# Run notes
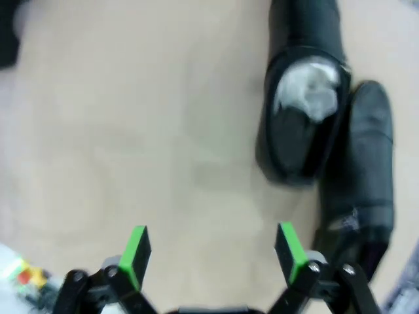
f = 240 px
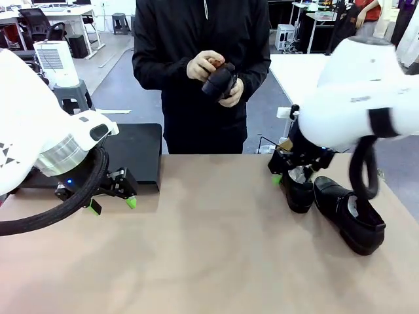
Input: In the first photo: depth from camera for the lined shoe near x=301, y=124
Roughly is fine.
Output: 19 cm
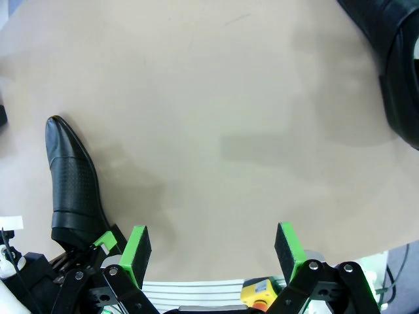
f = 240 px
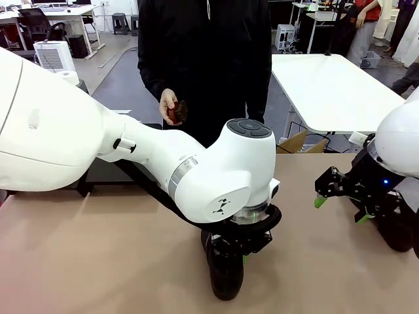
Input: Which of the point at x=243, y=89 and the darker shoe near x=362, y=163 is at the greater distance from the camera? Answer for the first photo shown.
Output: the point at x=243, y=89
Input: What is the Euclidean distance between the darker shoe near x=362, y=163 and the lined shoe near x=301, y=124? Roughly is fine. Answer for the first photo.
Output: 10 cm
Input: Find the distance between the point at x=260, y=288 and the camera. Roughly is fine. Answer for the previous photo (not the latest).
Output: 46 cm
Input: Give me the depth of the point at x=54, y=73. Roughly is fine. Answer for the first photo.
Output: 28 cm
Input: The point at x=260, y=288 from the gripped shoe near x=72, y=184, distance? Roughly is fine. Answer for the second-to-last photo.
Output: 42 cm
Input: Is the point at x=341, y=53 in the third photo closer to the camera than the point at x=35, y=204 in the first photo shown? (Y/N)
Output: Y
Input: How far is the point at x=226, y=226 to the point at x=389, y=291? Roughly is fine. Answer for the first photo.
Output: 37 cm
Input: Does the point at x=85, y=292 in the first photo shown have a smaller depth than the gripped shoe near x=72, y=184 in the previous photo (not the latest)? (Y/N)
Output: Y
